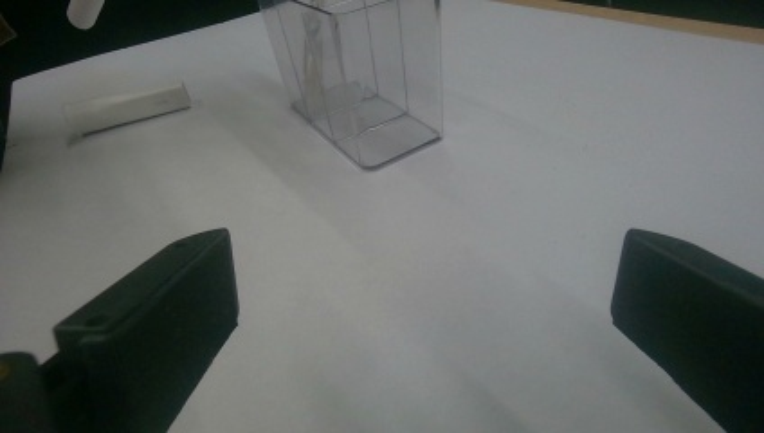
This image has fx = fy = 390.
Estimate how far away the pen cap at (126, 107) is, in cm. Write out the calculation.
Physical size: about 2.2 cm
Edges: (124, 95), (130, 123)
Apparent size = sqrt((130 - 124)^2 + (123 - 95)^2) = 29 px
Distance from the camera = focal length * physical size / apparent size = 390 * 2.2 / 29 = 29.6 cm
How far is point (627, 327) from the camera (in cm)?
8.3
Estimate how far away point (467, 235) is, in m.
0.183
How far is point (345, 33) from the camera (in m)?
0.179
